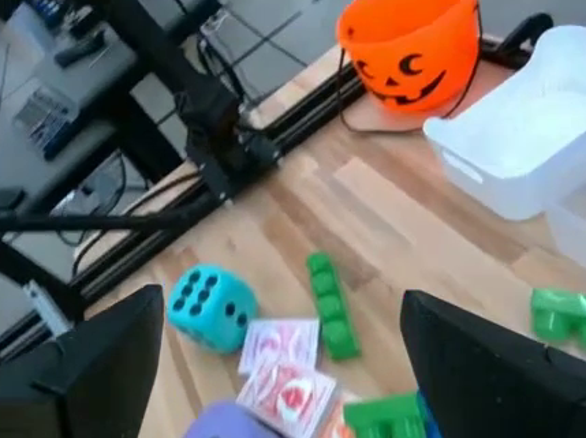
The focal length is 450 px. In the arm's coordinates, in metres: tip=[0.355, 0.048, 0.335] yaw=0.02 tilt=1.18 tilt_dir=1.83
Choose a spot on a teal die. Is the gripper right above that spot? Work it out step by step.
Teal die: pixel (212, 303)
Spot straight below the gripper: below the image
Offset right in the image ≈ -0.203 m
Offset up in the image ≈ 0.223 m
Image right, in the arm's axes = (cos(yaw), sin(yaw)) = (cos(0.02), sin(0.02)) = (1.000, 0.020)
Image up, in the arm's axes = (-sin(yaw), cos(yaw)) = (-0.020, 1.000)
Move = offset right × image right + offset up × image up = -0.203 × (1.000, 0.020) + 0.223 × (-0.020, 1.000) = (-0.207, 0.219) m
Target = tip + move = (0.355, 0.048) + (-0.207, 0.219) = (0.148, 0.267) m
Length of the move = √((-0.207)² + 0.219²) = 0.301 m
Lined up (within 0.02 m)? 0.301 ≥ 0.02, so no
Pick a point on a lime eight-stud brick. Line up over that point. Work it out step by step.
Lime eight-stud brick: pixel (338, 329)
Spot straight below the gripper: below the image
Offset right in the image ≈ -0.078 m
Offset up in the image ≈ 0.179 m
Image right, in the arm's axes = (cos(yaw), sin(yaw)) = (cos(0.02), sin(0.02)) = (1.000, 0.020)
Image up, in the arm's axes = (-sin(yaw), cos(yaw)) = (-0.020, 1.000)
Move = offset right × image right + offset up × image up = -0.078 × (1.000, 0.020) + 0.179 × (-0.020, 1.000) = (-0.082, 0.177) m
Target = tip + move = (0.355, 0.048) + (-0.082, 0.177) = (0.273, 0.225) m
Length of the move = √((-0.082)² + 0.177²) = 0.195 m
Lined up already (within 0.02 m)? 0.195 ≥ 0.02, so no
